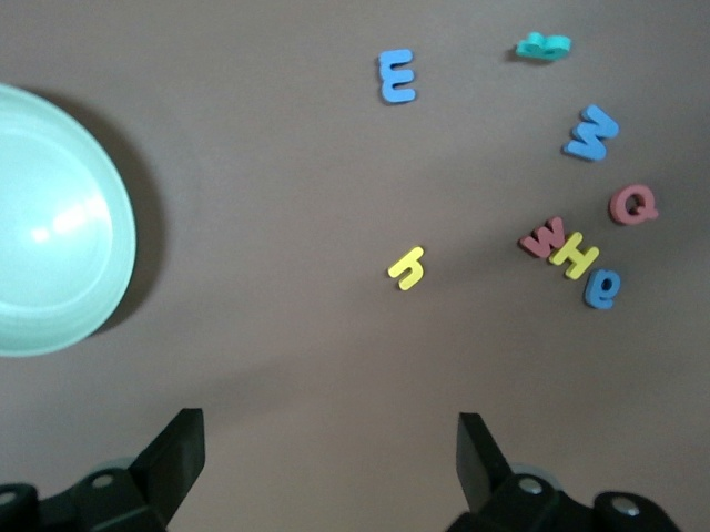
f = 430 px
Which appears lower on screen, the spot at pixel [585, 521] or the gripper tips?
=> the spot at pixel [585, 521]
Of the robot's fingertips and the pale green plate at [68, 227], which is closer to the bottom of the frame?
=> the robot's fingertips
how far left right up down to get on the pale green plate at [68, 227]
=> left 8 in, up 3 in
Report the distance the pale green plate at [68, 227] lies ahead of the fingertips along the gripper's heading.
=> 7 in
